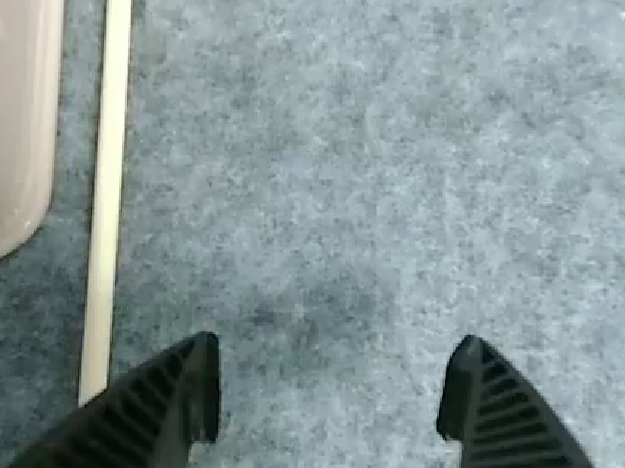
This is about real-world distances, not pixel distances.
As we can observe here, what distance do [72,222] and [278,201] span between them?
0.150 ft

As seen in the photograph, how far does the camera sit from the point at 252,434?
0.141 meters

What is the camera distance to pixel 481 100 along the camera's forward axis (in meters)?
0.160

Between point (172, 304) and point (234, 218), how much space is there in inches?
0.92

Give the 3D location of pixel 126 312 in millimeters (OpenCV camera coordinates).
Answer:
(-40, 17, 143)

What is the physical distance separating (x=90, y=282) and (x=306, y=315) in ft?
0.155

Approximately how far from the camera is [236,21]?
15.7 cm

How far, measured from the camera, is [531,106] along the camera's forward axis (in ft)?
0.527

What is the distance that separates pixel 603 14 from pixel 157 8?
10.7 centimetres

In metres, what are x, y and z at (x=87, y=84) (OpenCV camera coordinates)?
(-0.052, -0.034, 0.151)

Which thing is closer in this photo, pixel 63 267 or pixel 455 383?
pixel 455 383

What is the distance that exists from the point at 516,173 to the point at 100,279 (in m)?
0.096

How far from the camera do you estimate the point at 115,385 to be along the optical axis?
10.4cm

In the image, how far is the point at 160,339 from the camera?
143mm

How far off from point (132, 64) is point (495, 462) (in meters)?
0.114

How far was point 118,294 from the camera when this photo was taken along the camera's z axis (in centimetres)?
14.3

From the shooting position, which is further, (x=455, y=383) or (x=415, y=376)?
(x=415, y=376)

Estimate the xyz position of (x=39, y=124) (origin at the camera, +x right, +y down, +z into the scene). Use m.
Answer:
(-0.059, -0.024, 0.143)

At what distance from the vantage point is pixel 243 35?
157 millimetres

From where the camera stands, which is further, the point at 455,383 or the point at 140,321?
the point at 140,321

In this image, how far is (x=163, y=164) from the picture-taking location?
14.9cm
